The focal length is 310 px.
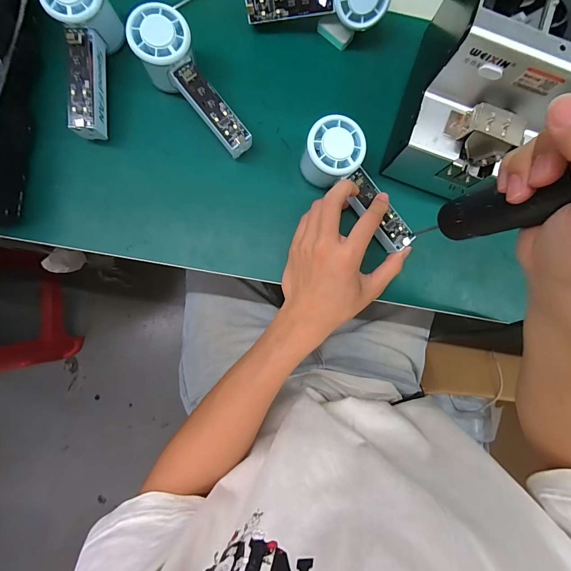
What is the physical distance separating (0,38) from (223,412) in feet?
1.404

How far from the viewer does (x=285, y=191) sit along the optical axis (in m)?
0.351

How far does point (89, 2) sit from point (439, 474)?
0.578 metres

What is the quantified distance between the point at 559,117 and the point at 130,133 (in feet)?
1.254

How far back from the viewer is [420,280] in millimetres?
358

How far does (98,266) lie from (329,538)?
104.9cm

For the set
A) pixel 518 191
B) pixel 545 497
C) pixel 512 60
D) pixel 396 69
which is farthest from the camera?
pixel 396 69

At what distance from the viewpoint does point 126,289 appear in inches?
42.23

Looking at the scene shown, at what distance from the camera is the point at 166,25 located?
290mm

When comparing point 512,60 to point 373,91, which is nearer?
point 512,60

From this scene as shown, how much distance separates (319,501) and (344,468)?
4.9cm

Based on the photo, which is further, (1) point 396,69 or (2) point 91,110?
(1) point 396,69

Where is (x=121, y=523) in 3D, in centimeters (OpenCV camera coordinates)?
(-14.2, 20.5, 29.2)

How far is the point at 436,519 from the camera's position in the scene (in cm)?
24.9

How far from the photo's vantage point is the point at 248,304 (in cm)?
57.6

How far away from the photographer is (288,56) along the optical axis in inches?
14.20

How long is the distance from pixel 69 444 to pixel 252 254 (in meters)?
1.089

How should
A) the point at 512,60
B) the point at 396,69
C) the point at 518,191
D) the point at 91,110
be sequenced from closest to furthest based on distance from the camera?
the point at 518,191 < the point at 512,60 < the point at 91,110 < the point at 396,69

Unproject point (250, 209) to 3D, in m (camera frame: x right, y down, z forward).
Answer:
(-0.039, -0.086, 0.350)

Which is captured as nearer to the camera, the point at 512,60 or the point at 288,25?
the point at 512,60

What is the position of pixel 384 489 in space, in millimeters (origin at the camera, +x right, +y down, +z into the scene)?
(88, 180, 288)

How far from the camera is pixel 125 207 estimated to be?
346mm

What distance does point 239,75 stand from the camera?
13.81 inches
